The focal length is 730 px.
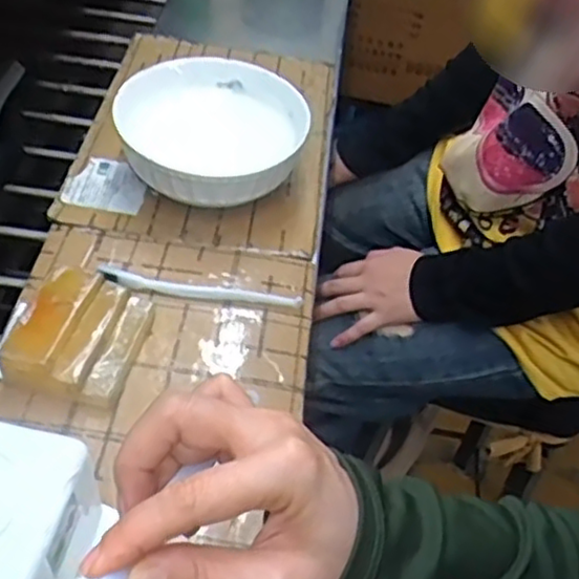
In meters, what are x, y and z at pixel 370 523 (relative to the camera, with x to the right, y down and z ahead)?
(0.031, 0.090, 0.277)

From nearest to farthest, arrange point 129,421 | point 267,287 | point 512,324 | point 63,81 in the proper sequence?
point 129,421
point 267,287
point 512,324
point 63,81

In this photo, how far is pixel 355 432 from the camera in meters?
0.857

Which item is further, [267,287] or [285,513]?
[267,287]

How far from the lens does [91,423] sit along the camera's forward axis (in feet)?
1.666

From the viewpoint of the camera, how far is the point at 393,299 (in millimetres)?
735

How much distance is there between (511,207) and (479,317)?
4.34 inches

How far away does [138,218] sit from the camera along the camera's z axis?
2.199ft

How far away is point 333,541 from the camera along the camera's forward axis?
264 millimetres

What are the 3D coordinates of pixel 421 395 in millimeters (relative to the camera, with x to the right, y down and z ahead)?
(144, 117, 793)

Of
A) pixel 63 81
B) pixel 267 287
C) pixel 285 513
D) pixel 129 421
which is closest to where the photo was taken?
pixel 285 513

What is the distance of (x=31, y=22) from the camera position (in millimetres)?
1027

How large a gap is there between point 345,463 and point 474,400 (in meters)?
0.553

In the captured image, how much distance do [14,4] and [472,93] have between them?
67.3 centimetres

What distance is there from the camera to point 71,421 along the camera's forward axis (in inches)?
19.99

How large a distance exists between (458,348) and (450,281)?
9.1cm

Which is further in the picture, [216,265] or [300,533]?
[216,265]

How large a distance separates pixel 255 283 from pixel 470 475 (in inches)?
38.86

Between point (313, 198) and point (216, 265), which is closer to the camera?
point (216, 265)

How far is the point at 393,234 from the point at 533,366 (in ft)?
0.877

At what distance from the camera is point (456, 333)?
739 mm

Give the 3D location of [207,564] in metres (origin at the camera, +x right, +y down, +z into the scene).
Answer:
(-0.030, 0.099, 0.258)

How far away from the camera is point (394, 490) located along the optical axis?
31.4cm
